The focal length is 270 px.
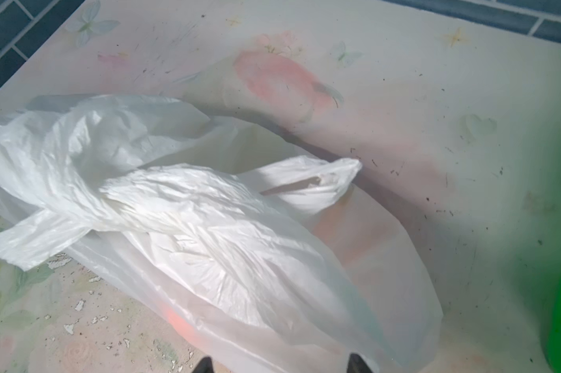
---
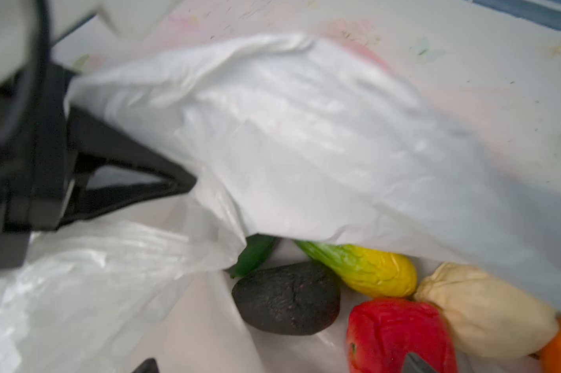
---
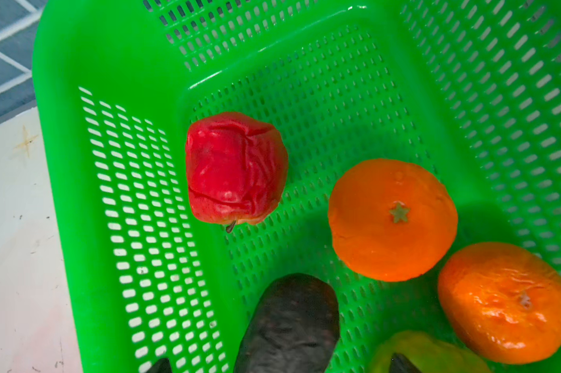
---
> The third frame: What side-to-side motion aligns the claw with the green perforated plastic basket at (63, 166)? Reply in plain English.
Best guess: 11.2 cm left.
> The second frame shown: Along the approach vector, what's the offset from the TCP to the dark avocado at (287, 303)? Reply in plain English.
9.1 cm forward.
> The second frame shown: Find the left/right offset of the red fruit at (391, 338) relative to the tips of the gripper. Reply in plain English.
7.6 cm right to line up with the red fruit at (391, 338).
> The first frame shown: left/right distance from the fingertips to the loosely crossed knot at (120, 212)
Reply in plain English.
Should be 8.6 cm left.
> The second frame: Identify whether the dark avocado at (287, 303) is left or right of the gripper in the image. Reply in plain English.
Confirmed: right.
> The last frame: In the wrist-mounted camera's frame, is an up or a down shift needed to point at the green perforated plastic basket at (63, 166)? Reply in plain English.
Up, in its own frame.
